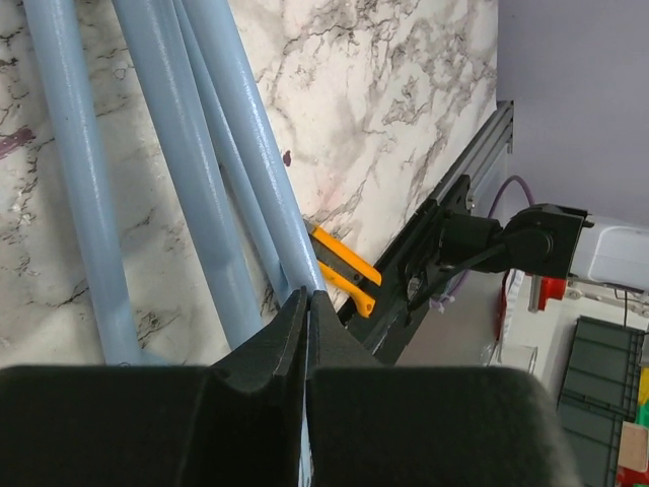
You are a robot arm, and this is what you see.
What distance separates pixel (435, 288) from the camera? 0.437 m
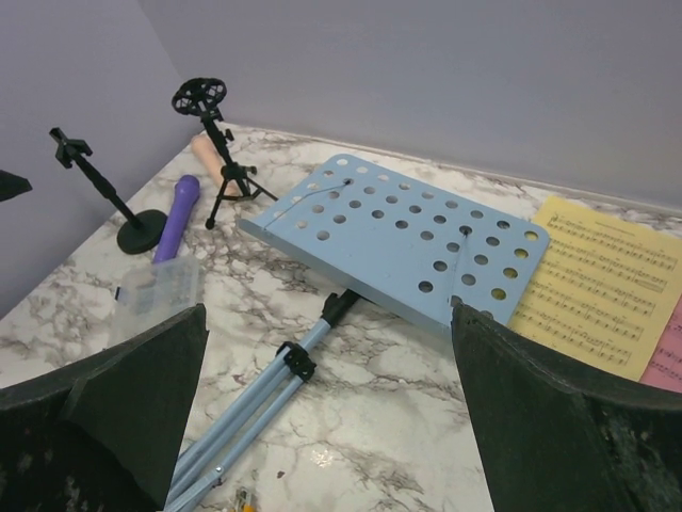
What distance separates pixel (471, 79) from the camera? 0.625 m
